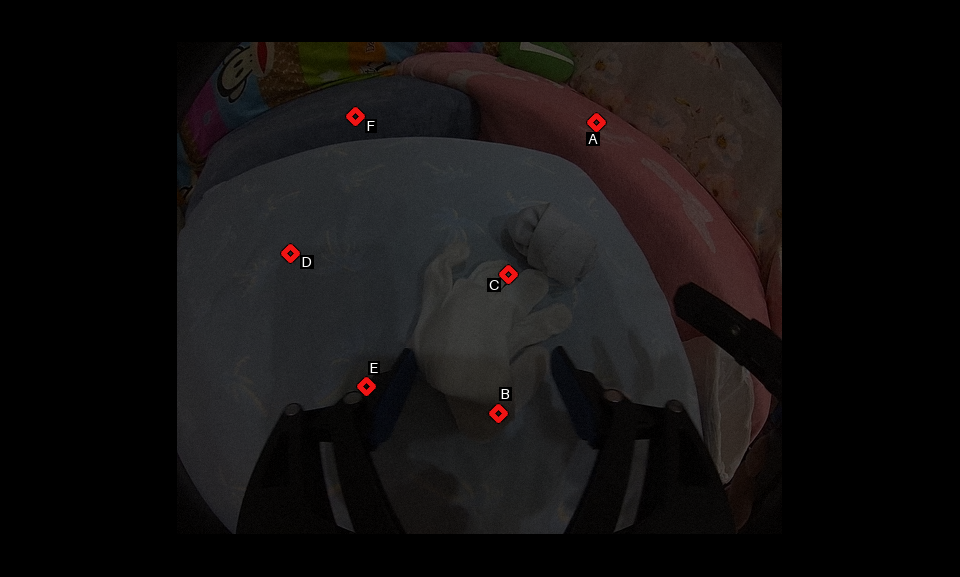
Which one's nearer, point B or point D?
Point B.
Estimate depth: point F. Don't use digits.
Thirty centimetres.
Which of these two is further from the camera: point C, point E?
Point C.
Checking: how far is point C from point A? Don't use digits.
Forty-nine centimetres.
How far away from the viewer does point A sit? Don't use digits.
Thirty-eight centimetres.
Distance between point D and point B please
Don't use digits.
Eighteen centimetres.
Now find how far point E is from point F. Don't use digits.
Forty-eight centimetres.
